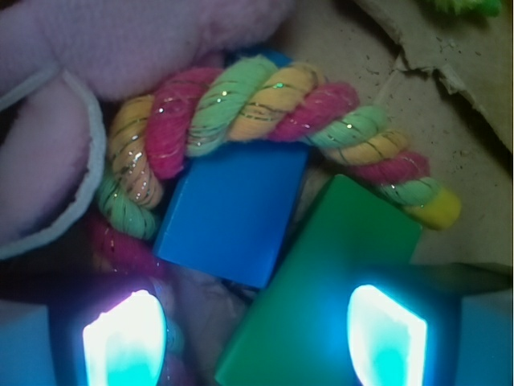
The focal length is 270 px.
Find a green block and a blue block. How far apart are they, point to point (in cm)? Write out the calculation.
Green block: at (290, 341), depth: about 7.2 cm
Blue block: at (230, 208), depth: about 7.0 cm
Offset in the image plane: about 4.0 cm
Depth offset = 7.2 - 7.0 = 0.2 cm
Total distance = sqrt(offset in the image plane^2 + depth offset^2) = sqrt(4.0^2 + 0.2^2) = 4.0 cm
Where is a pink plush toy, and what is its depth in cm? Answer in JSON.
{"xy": [74, 54], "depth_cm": 4.9}
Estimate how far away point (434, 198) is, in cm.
8.1
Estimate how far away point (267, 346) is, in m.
0.071
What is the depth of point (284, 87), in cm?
6.2
